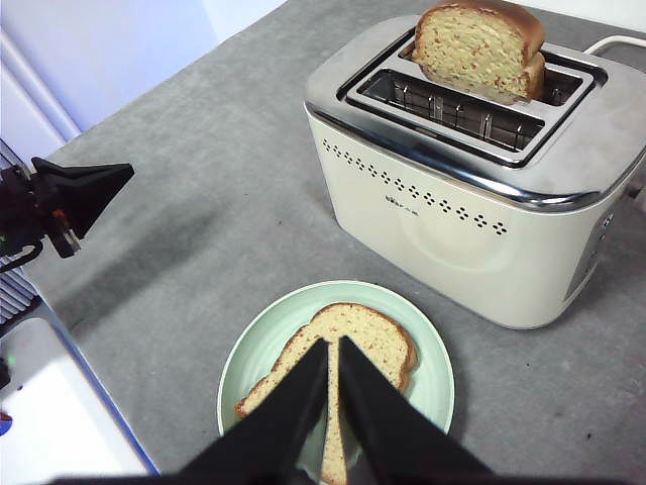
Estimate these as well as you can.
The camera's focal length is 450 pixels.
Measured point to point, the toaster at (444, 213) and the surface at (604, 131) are 0.111 m apart.
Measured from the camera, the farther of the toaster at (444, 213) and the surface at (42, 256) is the surface at (42, 256).
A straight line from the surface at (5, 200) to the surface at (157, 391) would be 0.217 m long.
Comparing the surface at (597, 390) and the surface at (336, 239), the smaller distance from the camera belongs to the surface at (597, 390).
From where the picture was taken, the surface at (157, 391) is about 0.440 m away.
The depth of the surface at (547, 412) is 0.364 m.
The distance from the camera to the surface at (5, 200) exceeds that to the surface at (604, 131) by 0.101 m.
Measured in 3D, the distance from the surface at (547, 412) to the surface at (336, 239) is 0.262 m.
